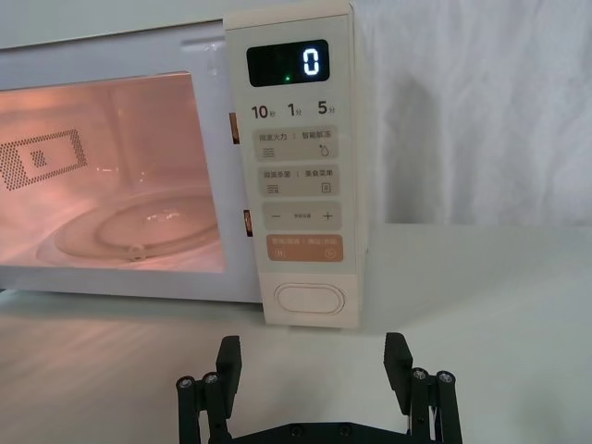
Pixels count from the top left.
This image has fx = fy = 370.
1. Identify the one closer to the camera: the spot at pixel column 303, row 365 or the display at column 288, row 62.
display at column 288, row 62
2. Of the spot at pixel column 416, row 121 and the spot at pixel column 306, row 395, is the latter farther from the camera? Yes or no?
No.
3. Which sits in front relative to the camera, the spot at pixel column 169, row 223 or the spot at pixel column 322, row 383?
spot at pixel column 322, row 383
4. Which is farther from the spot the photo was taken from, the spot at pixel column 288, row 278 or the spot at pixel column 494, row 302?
spot at pixel column 494, row 302
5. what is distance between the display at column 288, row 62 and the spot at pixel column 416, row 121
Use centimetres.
37.0
